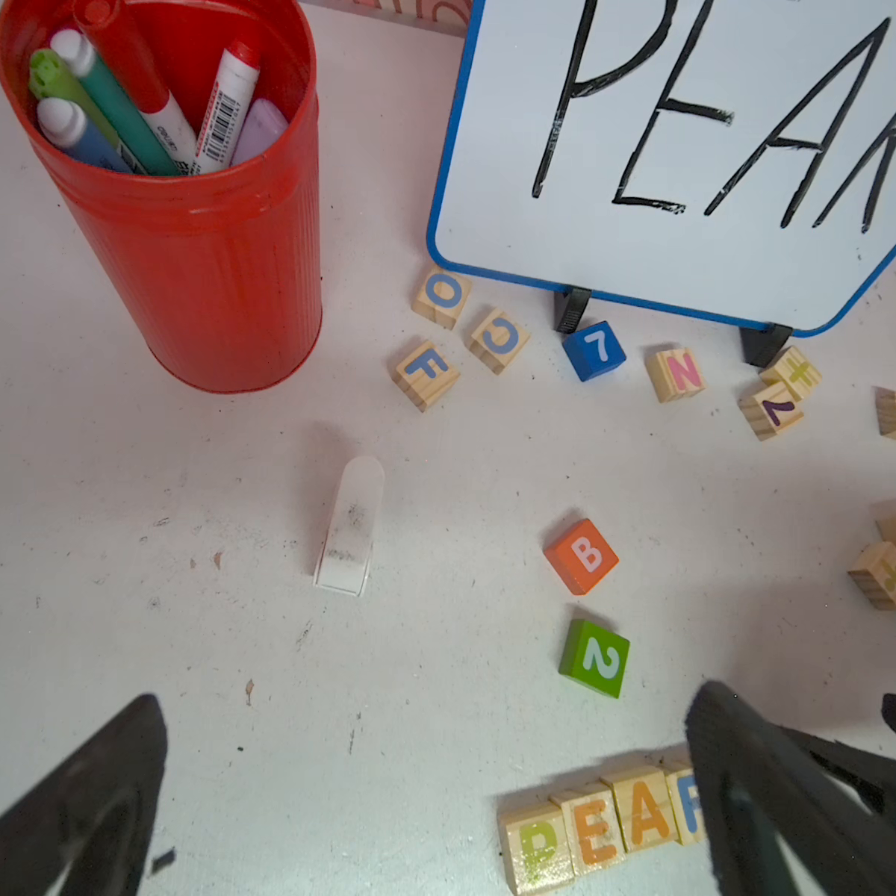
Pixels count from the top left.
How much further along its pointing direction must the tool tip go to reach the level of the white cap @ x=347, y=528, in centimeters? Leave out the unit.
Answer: 13.9
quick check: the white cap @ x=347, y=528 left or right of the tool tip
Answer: left
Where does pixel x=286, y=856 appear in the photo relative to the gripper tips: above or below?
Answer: below
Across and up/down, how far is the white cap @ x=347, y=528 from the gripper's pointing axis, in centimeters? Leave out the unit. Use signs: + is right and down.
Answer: (-2.8, 5.9)
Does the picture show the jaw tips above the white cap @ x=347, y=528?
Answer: no
